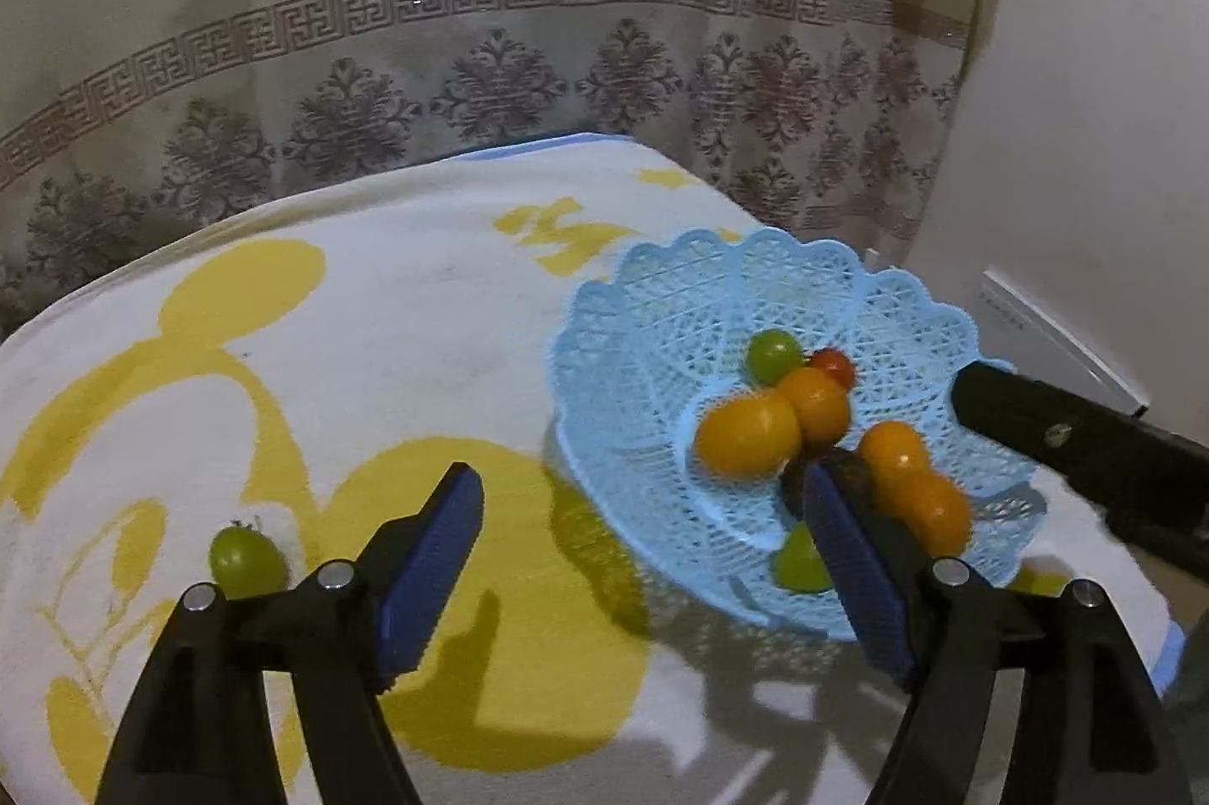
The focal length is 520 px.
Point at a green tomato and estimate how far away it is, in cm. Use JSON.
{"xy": [773, 354], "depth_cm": 24.7}
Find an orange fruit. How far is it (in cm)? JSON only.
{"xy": [744, 438], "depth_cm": 18.5}
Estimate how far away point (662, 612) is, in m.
0.17
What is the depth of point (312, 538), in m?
0.18
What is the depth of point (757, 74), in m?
0.56
